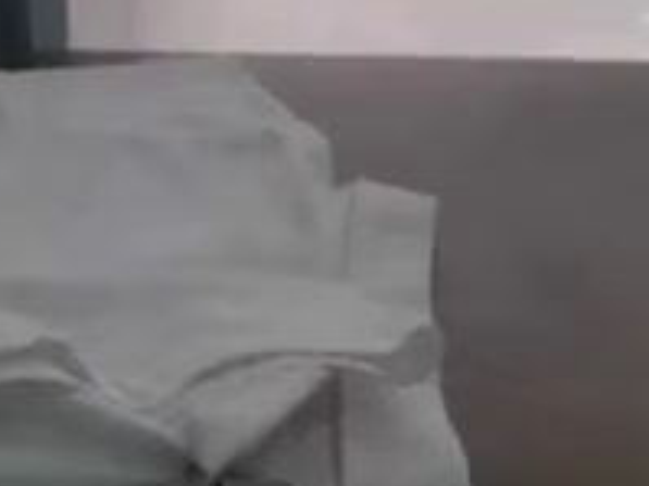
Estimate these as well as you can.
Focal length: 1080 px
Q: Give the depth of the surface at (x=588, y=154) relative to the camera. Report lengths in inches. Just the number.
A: 23.1
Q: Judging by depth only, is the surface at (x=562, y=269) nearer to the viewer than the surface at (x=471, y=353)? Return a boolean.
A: false
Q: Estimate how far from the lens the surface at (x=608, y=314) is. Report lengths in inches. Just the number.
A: 16.7
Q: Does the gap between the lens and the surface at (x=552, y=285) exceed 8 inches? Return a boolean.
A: true
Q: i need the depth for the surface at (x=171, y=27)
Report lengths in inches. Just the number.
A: 34.5
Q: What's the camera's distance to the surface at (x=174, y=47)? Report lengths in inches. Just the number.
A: 34.6
